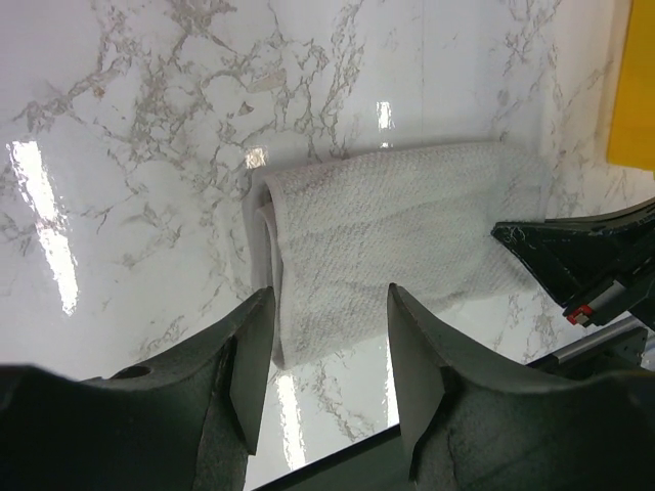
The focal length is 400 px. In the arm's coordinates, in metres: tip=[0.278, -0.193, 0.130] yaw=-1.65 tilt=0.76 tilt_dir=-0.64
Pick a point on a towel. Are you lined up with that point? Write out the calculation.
Towel: at (344, 229)
Spot straight below the gripper: (245, 233)
Gap right in the picture ≈ 0.059 m
Gap up in the picture ≈ 0.001 m
Picture right, in the arm's axes = (cos(yaw), sin(yaw)) = (cos(-1.65), sin(-1.65)) = (-0.079, -0.997)
Picture up, in the arm's axes = (-sin(yaw), cos(yaw)) = (0.997, -0.079)
Move = gap right × picture right + gap up × picture up = 0.059 × (-0.079, -0.997) + 0.001 × (0.997, -0.079) = (-0.004, -0.059) m
Target = tip + move = (0.278, -0.193) + (-0.004, -0.059) = (0.274, -0.252) m
Length of the move = √((-0.004)² + (-0.059)²) = 0.059 m
Lined up (within 0.02 m)? 0.059 ≥ 0.02, so no
